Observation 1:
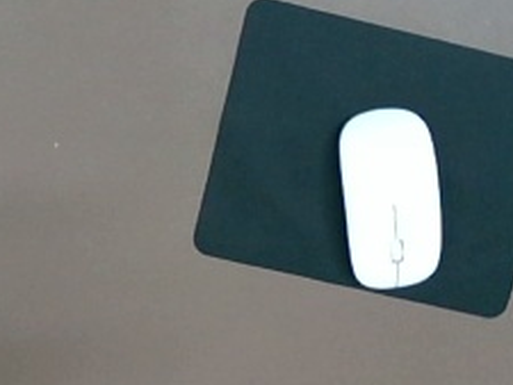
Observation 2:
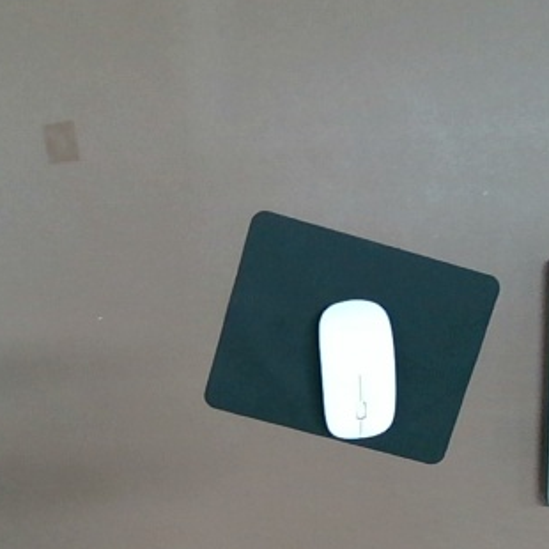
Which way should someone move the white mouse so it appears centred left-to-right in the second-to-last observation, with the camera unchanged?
left
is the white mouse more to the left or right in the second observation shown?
right
